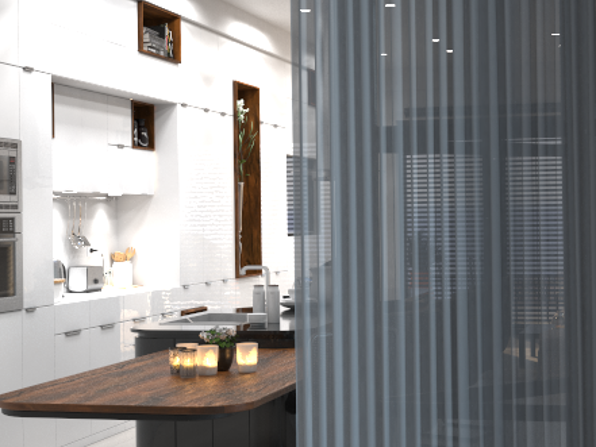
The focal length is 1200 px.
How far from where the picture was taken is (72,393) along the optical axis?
475 centimetres

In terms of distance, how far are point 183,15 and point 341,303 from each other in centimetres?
774

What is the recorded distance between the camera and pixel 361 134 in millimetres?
1992

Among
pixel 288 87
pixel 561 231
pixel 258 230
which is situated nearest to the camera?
pixel 561 231

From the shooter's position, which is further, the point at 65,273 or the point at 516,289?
the point at 65,273

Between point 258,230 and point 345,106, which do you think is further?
point 258,230

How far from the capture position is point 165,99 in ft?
30.3

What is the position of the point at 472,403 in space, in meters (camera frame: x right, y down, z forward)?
(0.28, 0.29, 1.94)

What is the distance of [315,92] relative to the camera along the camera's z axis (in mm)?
1990

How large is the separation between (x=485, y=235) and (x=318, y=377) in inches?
14.6

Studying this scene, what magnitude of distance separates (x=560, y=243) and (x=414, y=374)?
0.32 meters

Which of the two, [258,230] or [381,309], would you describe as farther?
[258,230]

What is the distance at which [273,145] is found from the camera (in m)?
11.7

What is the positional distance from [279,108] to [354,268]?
10004 millimetres

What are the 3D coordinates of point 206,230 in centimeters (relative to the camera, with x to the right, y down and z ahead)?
(-76, 6, 1001)

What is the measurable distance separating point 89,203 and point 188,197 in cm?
84

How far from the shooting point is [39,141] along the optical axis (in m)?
7.43

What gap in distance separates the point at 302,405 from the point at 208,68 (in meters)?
8.28

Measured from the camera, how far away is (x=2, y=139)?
23.0 feet

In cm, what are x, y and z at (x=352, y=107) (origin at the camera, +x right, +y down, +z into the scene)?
(9, -19, 197)

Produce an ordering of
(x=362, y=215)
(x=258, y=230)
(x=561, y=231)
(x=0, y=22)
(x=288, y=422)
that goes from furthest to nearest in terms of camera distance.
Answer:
(x=258, y=230) > (x=0, y=22) > (x=288, y=422) > (x=362, y=215) > (x=561, y=231)

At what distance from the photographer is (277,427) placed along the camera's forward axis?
6262 millimetres

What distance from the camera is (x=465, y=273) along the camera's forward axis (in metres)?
1.92
